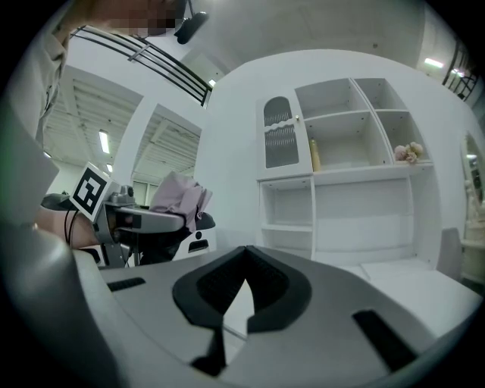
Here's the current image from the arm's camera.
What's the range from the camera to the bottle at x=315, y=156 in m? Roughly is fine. Around 0.6m
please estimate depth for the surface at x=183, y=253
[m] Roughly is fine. Around 0.6m
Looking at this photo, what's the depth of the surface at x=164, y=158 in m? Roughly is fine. Around 3.0m
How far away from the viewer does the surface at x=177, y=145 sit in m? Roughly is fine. Around 2.4m
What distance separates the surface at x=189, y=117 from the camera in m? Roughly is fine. Around 1.5m
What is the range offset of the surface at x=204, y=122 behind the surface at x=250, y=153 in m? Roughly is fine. Around 0.7m
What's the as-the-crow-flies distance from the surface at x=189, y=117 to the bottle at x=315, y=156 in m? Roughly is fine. Around 1.8m
